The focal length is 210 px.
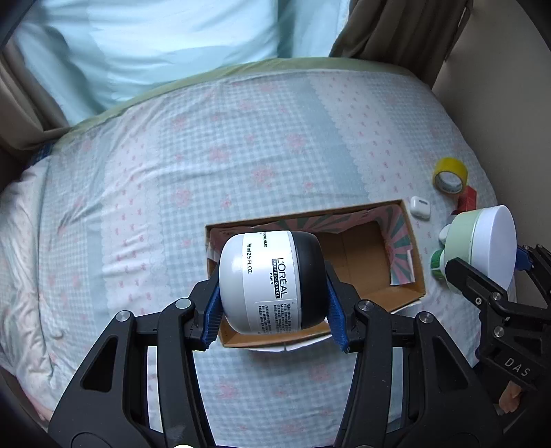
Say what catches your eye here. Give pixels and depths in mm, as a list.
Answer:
- open cardboard box (406, 272): 303 mm
- black lid (311, 281): 87 mm

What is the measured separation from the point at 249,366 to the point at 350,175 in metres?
0.43

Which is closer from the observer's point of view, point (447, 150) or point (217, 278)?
point (217, 278)

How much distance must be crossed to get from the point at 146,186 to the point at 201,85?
327mm

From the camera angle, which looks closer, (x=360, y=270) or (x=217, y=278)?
(x=217, y=278)

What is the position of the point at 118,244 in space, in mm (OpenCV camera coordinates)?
(-348, 75, 371)

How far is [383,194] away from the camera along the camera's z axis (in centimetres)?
41.8

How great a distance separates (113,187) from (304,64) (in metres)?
0.65

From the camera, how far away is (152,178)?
420mm

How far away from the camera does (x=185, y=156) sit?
0.44m

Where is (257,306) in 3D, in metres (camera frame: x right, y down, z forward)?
(-0.008, 0.041, 0.084)

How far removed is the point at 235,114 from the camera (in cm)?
47.4

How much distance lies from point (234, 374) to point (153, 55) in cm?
106.3

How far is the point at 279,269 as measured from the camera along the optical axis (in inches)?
3.44

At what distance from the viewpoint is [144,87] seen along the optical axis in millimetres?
707

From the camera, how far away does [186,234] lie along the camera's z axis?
0.38 m

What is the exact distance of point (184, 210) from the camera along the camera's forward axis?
399 mm
